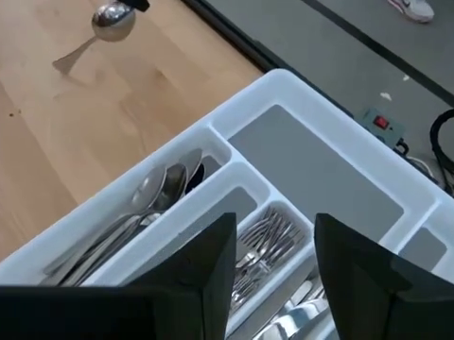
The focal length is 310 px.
sideways offset of the spoon at x=113, y=19 from fingertips - 16 cm left
approach-axis distance from fingertips to the spoon at x=113, y=19 - 28 cm
